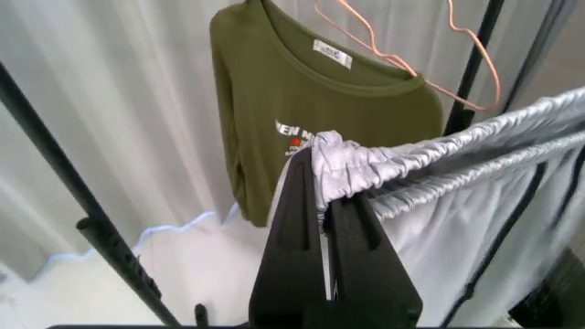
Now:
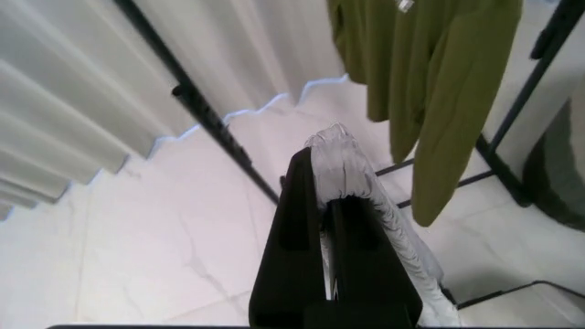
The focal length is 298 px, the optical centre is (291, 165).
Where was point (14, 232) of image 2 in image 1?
out of view
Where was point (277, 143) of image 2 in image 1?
[198, 265]
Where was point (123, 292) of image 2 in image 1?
out of view
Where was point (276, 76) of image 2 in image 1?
[204, 195]
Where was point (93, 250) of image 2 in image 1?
out of view
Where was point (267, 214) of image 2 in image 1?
out of view
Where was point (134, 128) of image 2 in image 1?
[25, 242]
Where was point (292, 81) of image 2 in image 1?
[220, 201]
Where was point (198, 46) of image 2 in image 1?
[126, 161]
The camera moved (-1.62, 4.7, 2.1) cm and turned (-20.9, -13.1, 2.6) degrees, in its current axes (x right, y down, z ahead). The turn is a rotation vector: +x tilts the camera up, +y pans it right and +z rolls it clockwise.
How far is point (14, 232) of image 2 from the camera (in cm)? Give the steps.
Match in image 1: out of view, so can't triangulate
Estimated depth ~ 148.9 cm
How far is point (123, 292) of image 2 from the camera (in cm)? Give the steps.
Match in image 1: out of view, so can't triangulate
Estimated depth ~ 116.9 cm
